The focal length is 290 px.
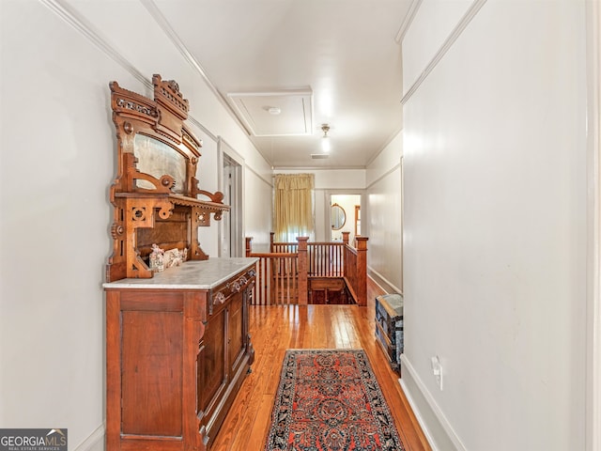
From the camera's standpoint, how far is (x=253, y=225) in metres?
5.32

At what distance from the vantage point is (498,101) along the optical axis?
1.08 metres

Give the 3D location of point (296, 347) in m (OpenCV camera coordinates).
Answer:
(-0.04, 1.27, 3.06)

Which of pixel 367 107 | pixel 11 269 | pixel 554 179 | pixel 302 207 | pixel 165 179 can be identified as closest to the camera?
pixel 554 179

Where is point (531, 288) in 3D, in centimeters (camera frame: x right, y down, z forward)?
(72, 20, 91)

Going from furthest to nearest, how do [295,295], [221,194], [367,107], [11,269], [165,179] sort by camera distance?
1. [295,295]
2. [367,107]
3. [221,194]
4. [165,179]
5. [11,269]

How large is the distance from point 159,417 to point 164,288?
668mm

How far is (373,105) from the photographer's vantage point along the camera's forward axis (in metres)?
3.71

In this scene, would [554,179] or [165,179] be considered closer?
[554,179]

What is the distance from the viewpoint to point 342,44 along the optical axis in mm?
2441

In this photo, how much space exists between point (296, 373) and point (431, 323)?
1.30 meters

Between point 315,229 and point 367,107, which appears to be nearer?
point 367,107

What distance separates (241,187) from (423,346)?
3.35m

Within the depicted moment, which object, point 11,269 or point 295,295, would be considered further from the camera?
point 295,295

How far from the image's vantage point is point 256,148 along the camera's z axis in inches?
223

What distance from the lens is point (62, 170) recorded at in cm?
130

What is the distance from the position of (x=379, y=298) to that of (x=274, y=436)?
1.78 meters

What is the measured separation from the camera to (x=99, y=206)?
152 cm

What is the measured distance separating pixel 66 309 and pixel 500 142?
193 cm

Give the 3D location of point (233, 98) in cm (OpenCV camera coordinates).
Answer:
(-76, -144, 333)

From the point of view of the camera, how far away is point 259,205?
19.7 ft

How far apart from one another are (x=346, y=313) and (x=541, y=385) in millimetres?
3405

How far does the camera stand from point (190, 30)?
226cm
